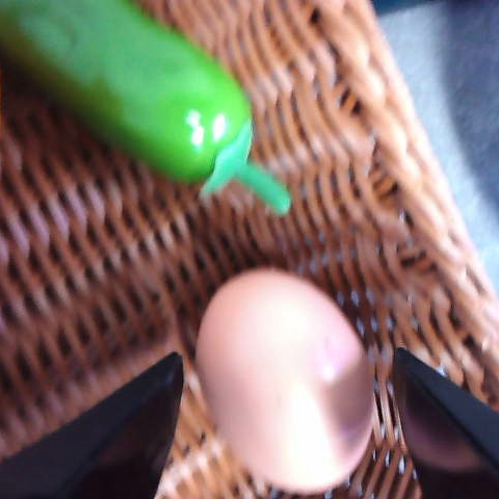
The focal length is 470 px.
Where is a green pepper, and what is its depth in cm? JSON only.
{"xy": [147, 88], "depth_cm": 11.0}
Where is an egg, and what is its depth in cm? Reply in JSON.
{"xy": [283, 366], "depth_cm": 11.7}
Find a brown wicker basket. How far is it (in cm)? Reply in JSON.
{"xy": [102, 259], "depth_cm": 13.7}
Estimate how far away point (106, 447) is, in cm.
8.1
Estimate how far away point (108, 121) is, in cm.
11.4
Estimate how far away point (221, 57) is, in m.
0.13
